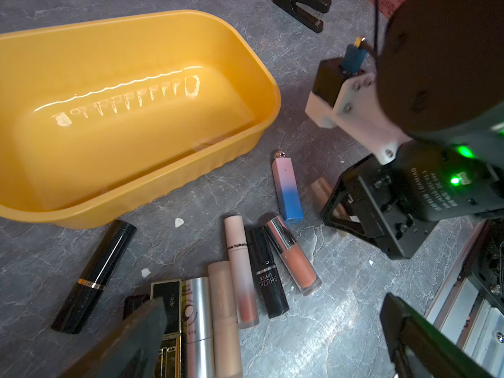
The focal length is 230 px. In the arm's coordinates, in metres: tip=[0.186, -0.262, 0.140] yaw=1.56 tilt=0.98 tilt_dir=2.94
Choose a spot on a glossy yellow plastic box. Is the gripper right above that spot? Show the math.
Glossy yellow plastic box: at (95, 113)
Where the gripper would land: (235, 310)
Error right in the image: about -0.161 m
Error up in the image: about 0.173 m
Image right, in the arm's axes = (cos(yaw), sin(yaw)) = (cos(1.56), sin(1.56)) = (0.011, 1.000)
Image up, in the arm's axes = (-sin(yaw), cos(yaw)) = (-1.000, 0.011)
Move = error right * image right + error up * image up = -0.161 * (0.011, 1.000) + 0.173 * (-1.000, 0.011) = (-0.175, -0.159) m
Goal = tip + move = (0.186, -0.262) + (-0.175, -0.159) = (0.011, -0.421) m
Length of the move = sqrt((-0.175)^2 + (-0.159)^2) = 0.236 m
Lined up (within 0.02 m)? 0.236 >= 0.02, so no
